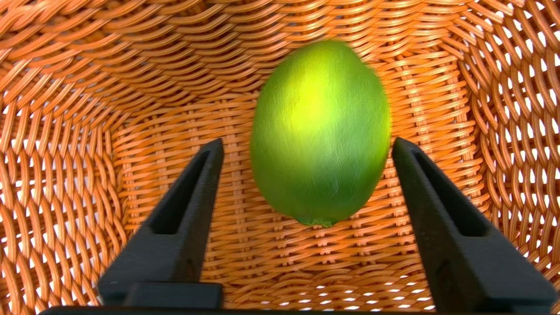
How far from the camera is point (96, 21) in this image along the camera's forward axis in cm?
12.1

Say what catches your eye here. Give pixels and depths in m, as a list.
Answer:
- lime (322, 131): 0.121 m

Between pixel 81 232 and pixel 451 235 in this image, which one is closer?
pixel 451 235

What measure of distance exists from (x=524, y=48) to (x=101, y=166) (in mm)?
245

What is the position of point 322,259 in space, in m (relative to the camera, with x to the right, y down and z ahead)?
(0.025, 0.063, 0.177)

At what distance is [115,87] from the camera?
16.5 cm

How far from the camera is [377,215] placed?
0.174 meters

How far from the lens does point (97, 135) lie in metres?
0.184

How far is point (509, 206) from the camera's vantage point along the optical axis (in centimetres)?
15.3

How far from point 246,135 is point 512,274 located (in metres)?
0.149

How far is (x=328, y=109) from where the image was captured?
12.2 centimetres

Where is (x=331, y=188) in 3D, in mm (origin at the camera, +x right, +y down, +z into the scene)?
(22, 13, 126)

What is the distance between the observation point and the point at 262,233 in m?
0.181

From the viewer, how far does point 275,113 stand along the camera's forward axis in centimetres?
12.9

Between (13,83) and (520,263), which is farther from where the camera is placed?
(13,83)

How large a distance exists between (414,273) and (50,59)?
8.69 inches

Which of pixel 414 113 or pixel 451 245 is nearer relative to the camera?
pixel 451 245

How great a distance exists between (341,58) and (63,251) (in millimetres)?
178
